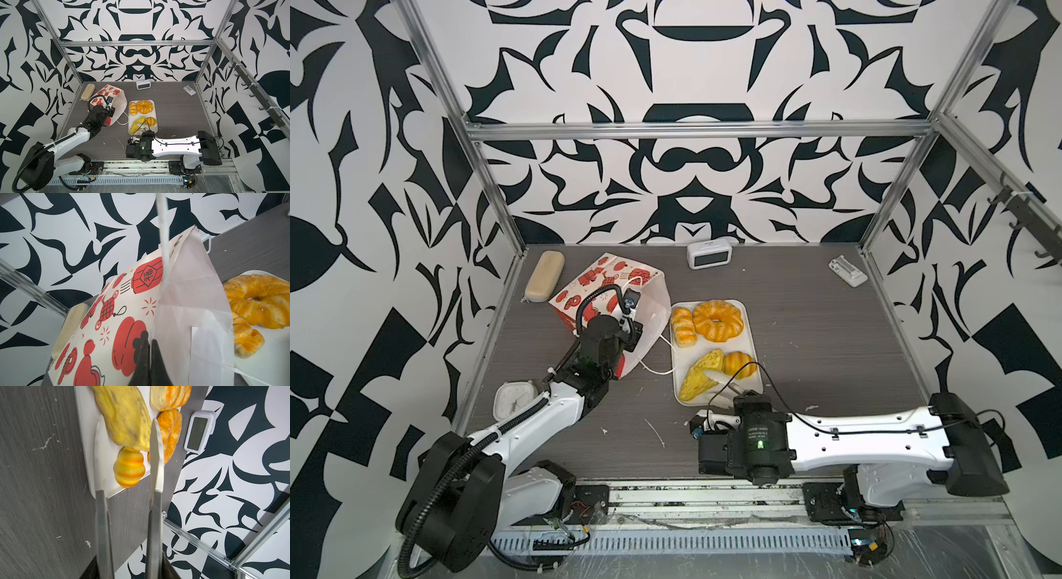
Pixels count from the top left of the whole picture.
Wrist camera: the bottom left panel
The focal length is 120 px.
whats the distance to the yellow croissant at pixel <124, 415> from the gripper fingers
Close to 16.9 centimeters.
